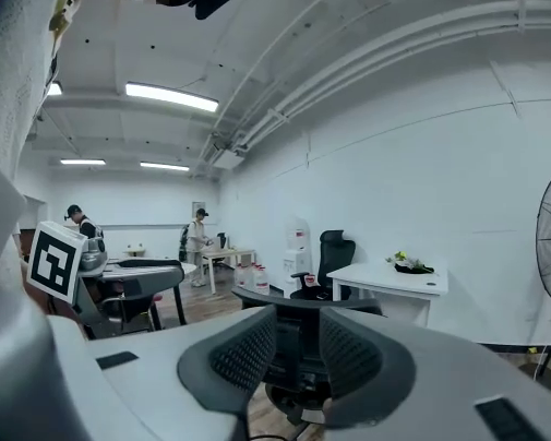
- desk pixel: (x=394, y=277)
